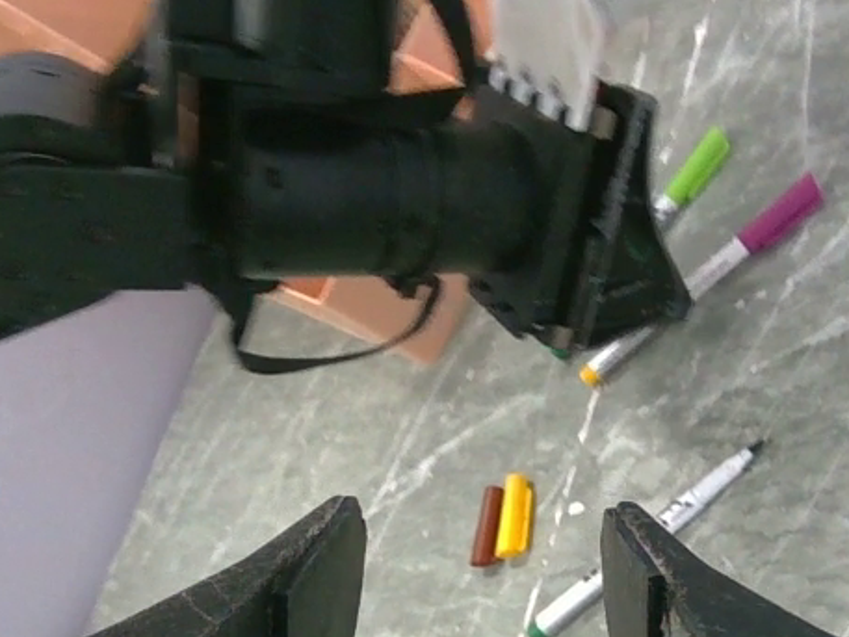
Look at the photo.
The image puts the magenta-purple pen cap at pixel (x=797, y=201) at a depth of 36cm.
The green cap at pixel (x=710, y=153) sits 41cm from the camera.
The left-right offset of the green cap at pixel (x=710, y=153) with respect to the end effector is 10cm to the right.
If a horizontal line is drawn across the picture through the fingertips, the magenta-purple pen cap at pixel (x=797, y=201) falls above it.
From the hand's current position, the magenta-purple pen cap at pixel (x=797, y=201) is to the right.
